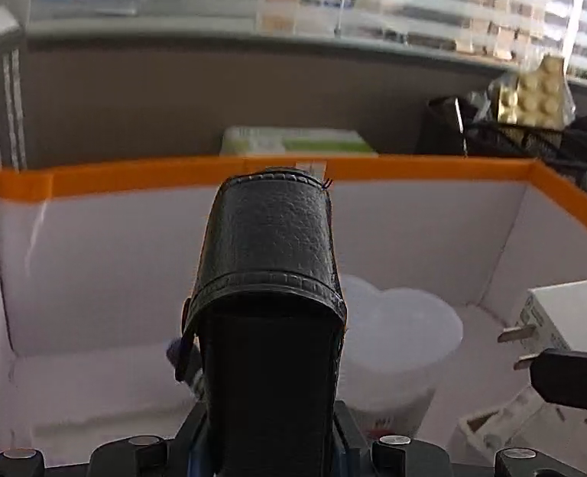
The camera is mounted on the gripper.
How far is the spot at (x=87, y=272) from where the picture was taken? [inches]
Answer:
9.4 inches
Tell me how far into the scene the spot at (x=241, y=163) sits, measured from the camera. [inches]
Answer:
9.4 inches
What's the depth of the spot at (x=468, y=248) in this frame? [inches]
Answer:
12.3 inches
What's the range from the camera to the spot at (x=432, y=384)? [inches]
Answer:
7.1 inches
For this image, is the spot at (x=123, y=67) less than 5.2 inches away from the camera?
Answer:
No
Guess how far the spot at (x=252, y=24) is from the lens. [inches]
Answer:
13.3 inches
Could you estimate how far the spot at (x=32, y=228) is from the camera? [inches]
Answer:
8.6 inches
